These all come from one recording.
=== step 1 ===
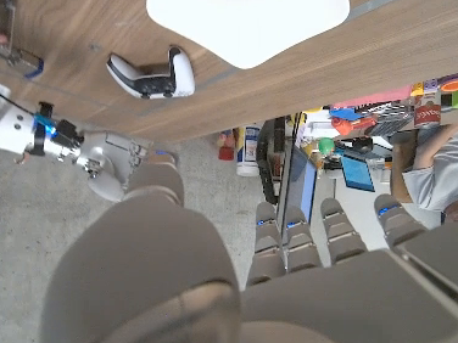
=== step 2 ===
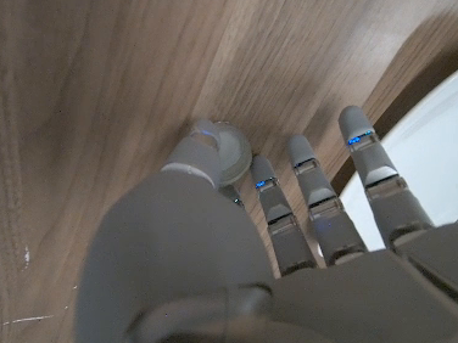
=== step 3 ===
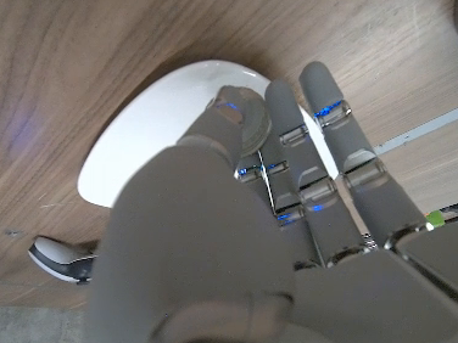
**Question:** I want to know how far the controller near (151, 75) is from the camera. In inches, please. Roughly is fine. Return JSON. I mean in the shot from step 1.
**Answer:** {"result_in": 21}

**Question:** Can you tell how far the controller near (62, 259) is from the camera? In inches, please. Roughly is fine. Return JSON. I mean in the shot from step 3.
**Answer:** {"result_in": 15}

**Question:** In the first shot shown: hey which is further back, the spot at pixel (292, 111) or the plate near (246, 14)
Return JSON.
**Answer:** {"result": "spot at pixel (292, 111)"}

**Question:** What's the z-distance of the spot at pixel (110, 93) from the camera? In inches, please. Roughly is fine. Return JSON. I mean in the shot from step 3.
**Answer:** {"result_in": 8}

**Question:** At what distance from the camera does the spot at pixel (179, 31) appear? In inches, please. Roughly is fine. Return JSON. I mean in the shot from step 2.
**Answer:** {"result_in": 5}

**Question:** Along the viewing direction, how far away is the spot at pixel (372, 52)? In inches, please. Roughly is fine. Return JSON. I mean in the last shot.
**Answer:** {"result_in": 8}

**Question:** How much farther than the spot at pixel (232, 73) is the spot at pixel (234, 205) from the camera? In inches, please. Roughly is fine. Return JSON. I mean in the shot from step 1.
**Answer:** {"result_in": 35}

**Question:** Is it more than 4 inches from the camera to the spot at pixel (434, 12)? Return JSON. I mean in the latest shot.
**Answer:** {"result": true}

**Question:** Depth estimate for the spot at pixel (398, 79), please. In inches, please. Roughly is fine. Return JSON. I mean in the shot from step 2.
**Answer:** {"result_in": 7}

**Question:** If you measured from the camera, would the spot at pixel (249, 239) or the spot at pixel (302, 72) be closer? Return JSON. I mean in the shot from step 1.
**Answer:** {"result": "spot at pixel (302, 72)"}

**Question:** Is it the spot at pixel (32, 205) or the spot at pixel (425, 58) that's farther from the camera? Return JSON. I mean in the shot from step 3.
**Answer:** {"result": "spot at pixel (32, 205)"}

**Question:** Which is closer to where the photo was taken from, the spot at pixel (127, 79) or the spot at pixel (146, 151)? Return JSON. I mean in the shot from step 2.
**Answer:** {"result": "spot at pixel (127, 79)"}

